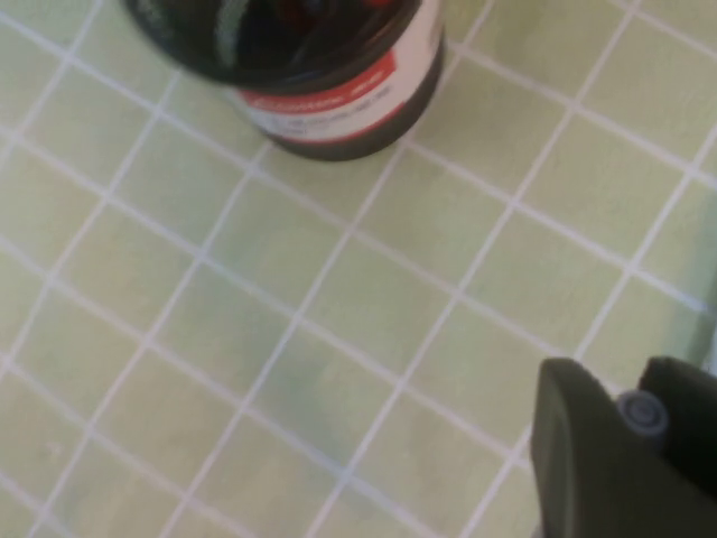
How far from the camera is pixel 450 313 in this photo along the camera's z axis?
0.843 ft

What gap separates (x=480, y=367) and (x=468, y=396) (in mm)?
12

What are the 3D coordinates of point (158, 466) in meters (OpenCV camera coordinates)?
(-0.076, 0.076, 0.270)

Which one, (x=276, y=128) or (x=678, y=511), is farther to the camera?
(x=276, y=128)

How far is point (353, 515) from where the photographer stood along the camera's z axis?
25.7 cm

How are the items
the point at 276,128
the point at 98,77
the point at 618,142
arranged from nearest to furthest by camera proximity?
the point at 276,128 < the point at 618,142 < the point at 98,77

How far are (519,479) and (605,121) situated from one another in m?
0.136

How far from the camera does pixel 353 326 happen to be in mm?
262

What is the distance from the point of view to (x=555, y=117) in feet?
0.842

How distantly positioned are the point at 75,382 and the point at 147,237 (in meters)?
0.066

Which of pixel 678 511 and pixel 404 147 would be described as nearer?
pixel 678 511

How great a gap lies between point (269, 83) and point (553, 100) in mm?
122

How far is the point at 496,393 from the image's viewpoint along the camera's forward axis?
0.252m

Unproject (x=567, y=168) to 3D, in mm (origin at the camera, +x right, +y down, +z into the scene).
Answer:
(81, -40, 254)

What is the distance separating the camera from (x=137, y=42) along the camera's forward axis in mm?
287

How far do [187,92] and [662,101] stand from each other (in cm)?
18.5

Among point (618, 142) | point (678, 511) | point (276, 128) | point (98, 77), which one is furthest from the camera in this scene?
point (98, 77)

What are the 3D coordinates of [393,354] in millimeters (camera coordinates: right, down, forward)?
(17, 30, 259)

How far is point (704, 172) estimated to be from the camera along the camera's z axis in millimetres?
247

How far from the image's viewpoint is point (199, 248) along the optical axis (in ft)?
0.901

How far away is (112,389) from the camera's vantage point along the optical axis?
0.276m

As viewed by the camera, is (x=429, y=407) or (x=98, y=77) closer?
(x=429, y=407)

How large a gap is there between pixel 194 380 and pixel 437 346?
0.320ft
